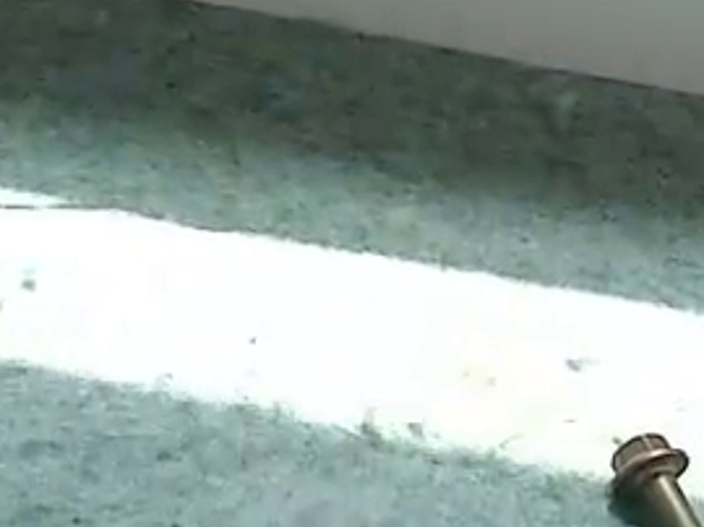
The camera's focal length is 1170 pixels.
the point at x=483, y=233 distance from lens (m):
0.39
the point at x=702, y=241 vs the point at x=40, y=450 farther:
point at x=702, y=241
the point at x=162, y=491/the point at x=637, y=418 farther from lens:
point at x=637, y=418
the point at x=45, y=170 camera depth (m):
0.36
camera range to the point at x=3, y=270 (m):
0.32
